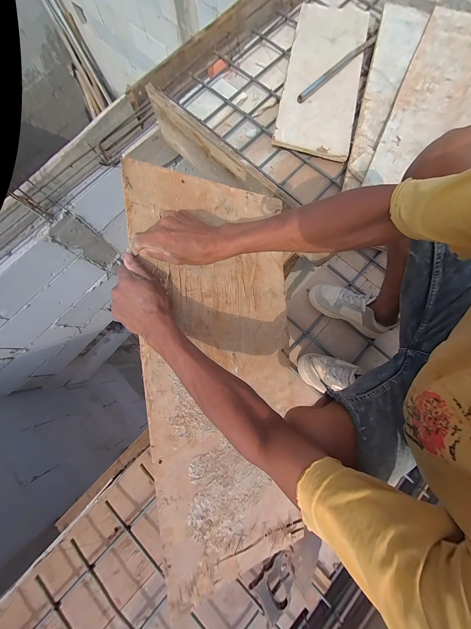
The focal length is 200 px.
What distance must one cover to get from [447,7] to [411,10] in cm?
14.2

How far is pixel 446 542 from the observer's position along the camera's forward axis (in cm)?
14.2

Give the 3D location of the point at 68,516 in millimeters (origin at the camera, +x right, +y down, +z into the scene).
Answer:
(-501, 607, 597)

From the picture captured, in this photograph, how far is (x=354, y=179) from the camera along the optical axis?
28.07 inches

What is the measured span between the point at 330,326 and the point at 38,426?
1.828 metres

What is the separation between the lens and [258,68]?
0.916 m

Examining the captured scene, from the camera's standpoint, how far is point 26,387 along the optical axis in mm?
1339

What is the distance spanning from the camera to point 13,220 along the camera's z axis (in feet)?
2.497

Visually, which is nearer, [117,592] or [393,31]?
[117,592]

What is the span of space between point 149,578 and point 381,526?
2.543 feet

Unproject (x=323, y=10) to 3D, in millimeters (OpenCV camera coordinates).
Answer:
(415, -1438, 938)

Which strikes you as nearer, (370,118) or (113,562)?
(113,562)

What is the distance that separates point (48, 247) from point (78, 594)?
1144 mm

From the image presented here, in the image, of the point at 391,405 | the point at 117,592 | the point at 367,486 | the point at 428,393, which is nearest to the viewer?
the point at 367,486

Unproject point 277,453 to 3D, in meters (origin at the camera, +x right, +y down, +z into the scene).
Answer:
(0.051, 0.168, 0.241)

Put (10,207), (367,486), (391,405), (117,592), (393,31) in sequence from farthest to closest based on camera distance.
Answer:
(393,31), (10,207), (117,592), (391,405), (367,486)

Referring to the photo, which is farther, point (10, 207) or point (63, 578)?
point (10, 207)

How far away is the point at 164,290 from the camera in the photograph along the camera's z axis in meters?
0.342

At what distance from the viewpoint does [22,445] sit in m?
1.124

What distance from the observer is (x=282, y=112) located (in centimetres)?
78.1

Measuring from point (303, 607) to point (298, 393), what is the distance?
0.517 m

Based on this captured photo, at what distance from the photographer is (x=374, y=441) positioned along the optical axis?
0.879ft

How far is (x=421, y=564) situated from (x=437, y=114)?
4.157ft
